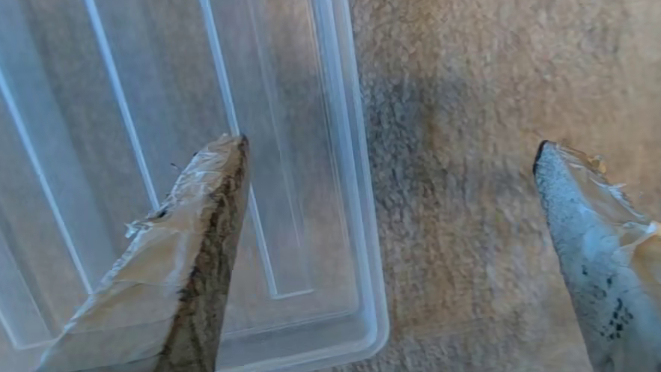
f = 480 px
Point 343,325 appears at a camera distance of 21 centimeters.
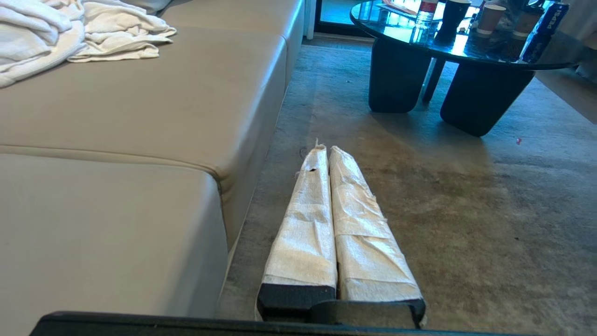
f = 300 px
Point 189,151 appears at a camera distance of 53 centimeters.
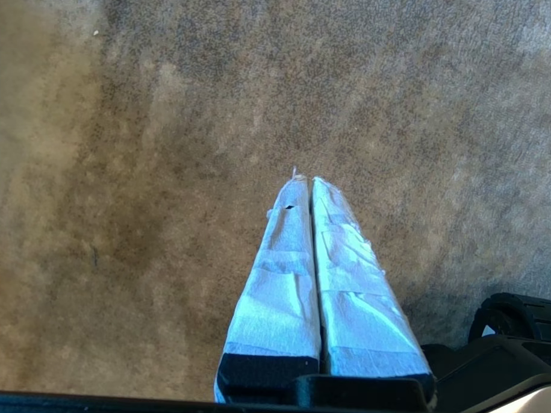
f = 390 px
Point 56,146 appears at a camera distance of 50 centimeters.
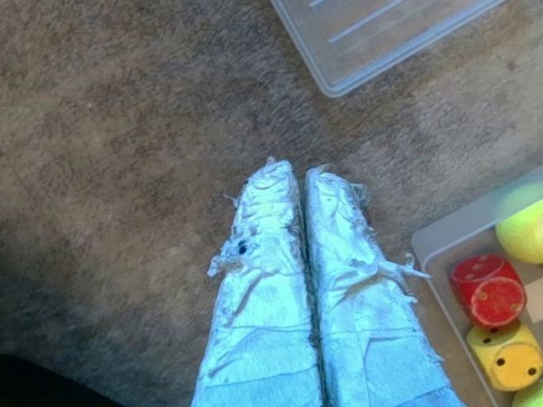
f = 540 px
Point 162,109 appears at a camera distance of 47 centimeters.
